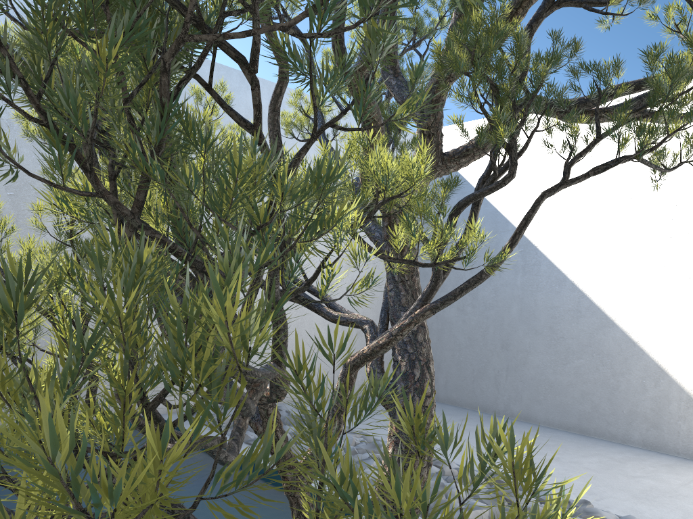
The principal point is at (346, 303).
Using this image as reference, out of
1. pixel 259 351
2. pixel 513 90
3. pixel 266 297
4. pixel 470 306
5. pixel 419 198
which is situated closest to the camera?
pixel 266 297

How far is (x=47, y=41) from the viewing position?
41 centimetres

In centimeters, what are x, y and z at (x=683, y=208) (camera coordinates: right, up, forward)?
(245, 69, 434)

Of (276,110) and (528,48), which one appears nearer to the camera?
(276,110)

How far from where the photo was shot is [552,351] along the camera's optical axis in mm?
5048

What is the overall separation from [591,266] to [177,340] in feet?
16.5

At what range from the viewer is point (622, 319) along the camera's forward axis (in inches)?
182

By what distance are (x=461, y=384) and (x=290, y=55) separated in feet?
17.8

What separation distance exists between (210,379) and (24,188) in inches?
164

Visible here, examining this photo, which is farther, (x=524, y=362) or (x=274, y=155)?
(x=524, y=362)

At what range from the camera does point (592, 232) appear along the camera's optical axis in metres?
4.83

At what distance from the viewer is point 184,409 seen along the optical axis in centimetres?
467

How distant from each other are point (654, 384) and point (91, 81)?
4802mm

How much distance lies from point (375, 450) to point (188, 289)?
365 cm

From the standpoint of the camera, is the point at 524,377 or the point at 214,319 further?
the point at 524,377

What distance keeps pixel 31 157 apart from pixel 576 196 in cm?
408

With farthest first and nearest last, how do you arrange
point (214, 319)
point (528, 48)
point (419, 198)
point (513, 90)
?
point (528, 48) → point (513, 90) → point (419, 198) → point (214, 319)

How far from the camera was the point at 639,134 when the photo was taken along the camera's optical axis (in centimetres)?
135

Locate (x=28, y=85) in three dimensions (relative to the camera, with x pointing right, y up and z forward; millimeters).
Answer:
(-216, 148, 406)

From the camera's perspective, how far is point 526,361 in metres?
5.23

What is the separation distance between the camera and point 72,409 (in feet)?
0.61

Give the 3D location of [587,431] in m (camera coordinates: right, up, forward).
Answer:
(1.93, -1.03, 4.80)

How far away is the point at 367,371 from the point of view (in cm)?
205
